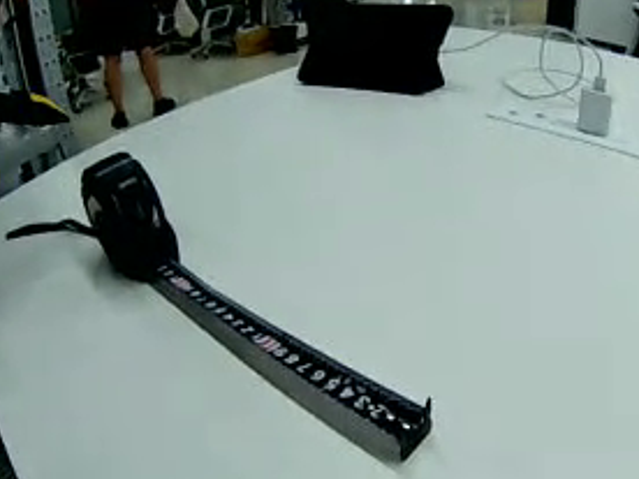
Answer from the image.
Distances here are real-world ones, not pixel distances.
The distance separating the spot at pixel (253,227) and the spot at pixel (128,63) is roughly 568 cm.
From the look of it, the spot at pixel (272,24) is 497 cm from the camera.
The distance from the camera to the spot at pixel (128,63) comes out to 521 cm.
Relative to the camera, the spot at pixel (253,227) sits at a depth of 40 cm.
Measured from the camera, the spot at pixel (482,295) is 29 cm away.
Depth comparison of the spot at pixel (59,149) and the spot at pixel (265,237): the farther is the spot at pixel (59,149).
